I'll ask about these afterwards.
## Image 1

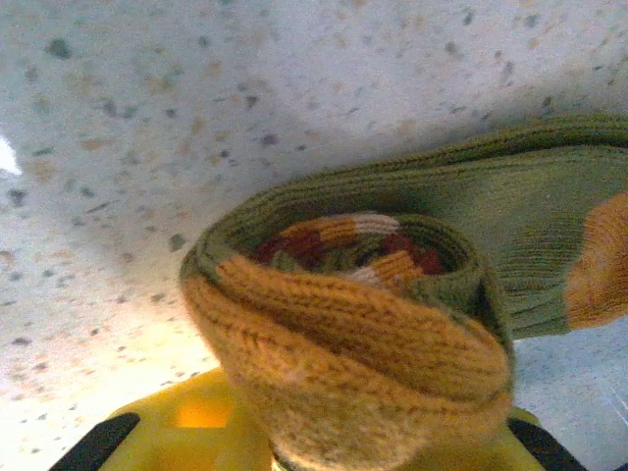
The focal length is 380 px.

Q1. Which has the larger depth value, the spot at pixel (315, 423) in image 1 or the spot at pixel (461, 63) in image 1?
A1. the spot at pixel (461, 63) in image 1

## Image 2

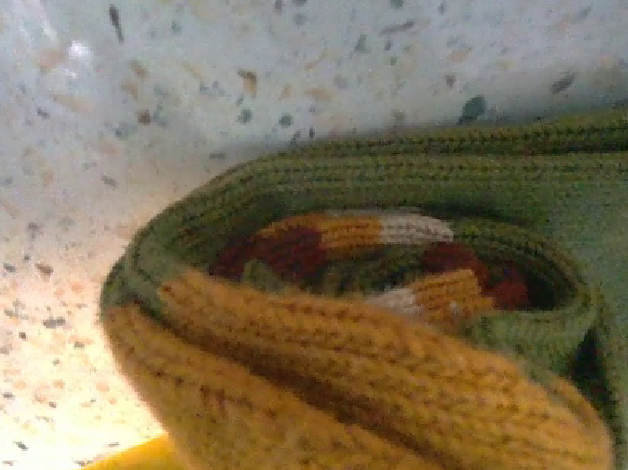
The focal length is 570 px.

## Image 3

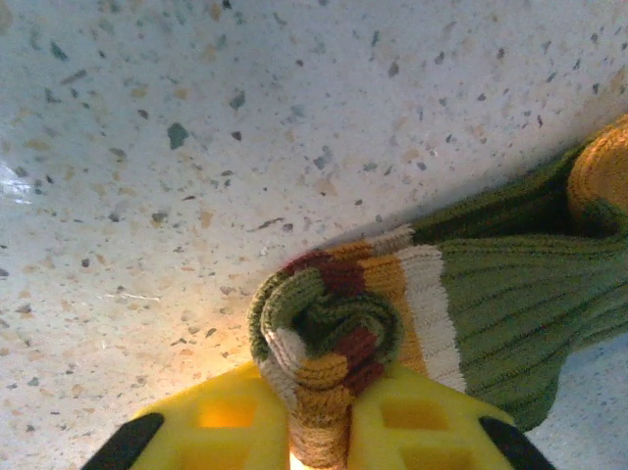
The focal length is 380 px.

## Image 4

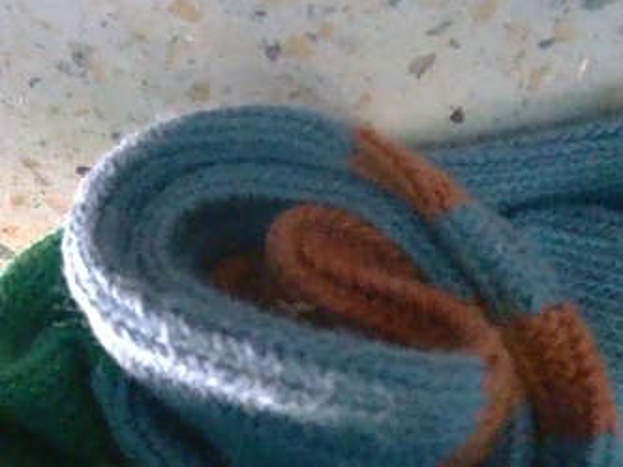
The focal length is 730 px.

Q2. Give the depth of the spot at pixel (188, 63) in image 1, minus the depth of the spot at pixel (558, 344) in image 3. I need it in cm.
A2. -5.5 centimeters

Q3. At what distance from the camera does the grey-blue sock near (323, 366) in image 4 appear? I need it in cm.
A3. 6.2 centimeters

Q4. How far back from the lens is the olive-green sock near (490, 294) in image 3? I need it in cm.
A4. 9.5 centimeters

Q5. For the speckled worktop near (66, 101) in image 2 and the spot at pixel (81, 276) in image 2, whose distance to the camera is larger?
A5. the spot at pixel (81, 276) in image 2

